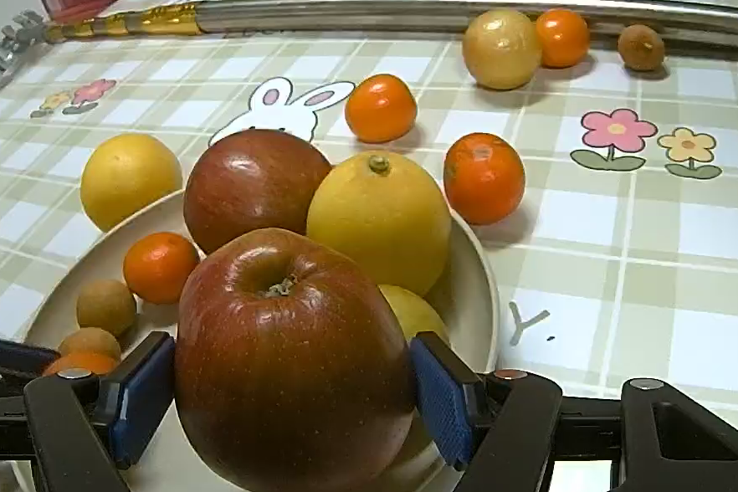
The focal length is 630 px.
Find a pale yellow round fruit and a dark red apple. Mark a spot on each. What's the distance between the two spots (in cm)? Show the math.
Pale yellow round fruit: pixel (375, 207), depth ~ 20.8 cm
Dark red apple: pixel (291, 363), depth ~ 11.4 cm
Gap across the image ~ 3.9 cm
Depth gap = 20.8 - 11.4 = 9.4 cm
Distance = sqrt(gap across the image**2 + depth gap**2) = sqrt(3.9**2 + 9.4**2) = 10.2 cm
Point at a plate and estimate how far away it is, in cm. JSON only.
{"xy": [171, 479], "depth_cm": 20.5}
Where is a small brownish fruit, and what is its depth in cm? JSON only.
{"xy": [640, 45], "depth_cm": 30.8}
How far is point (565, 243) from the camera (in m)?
0.246
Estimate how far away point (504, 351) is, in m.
0.215
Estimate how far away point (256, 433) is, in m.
0.115
